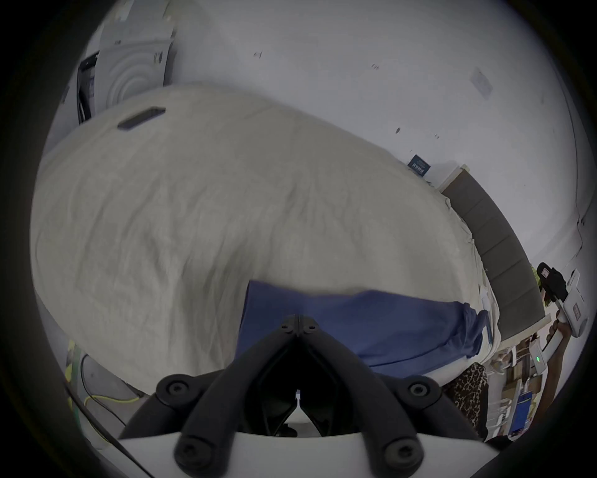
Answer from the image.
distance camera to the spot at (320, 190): 0.37 metres.
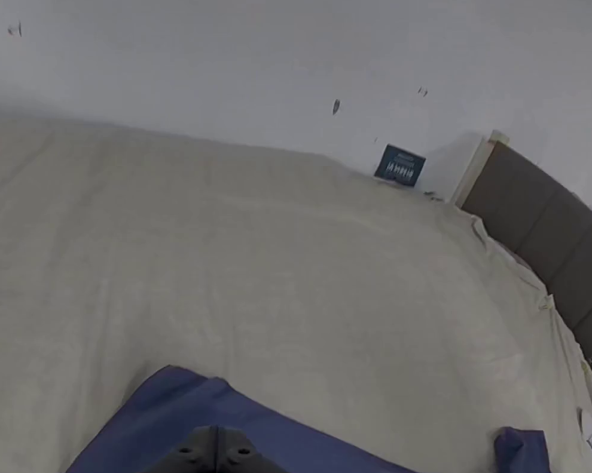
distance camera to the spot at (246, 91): 0.94 metres.
